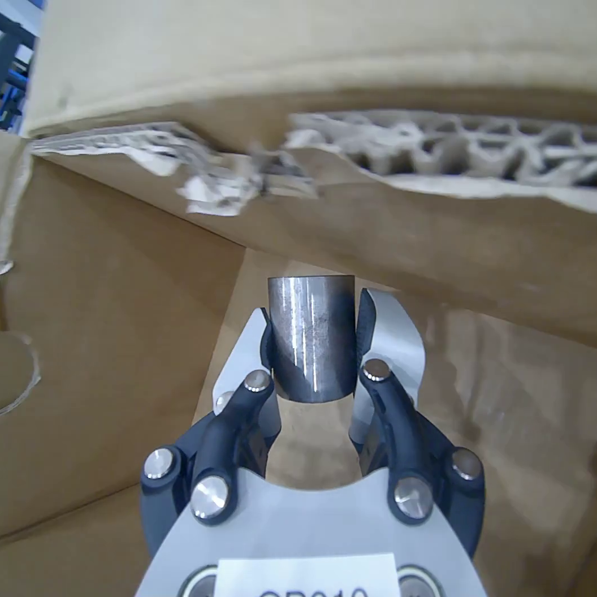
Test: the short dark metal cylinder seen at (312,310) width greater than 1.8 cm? yes
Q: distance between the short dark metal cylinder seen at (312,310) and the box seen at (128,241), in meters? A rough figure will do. ~0.14 m
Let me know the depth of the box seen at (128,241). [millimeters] ~163 mm
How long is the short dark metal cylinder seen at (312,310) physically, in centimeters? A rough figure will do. ~5 cm
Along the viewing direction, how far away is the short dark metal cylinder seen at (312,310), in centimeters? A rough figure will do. ~10 cm
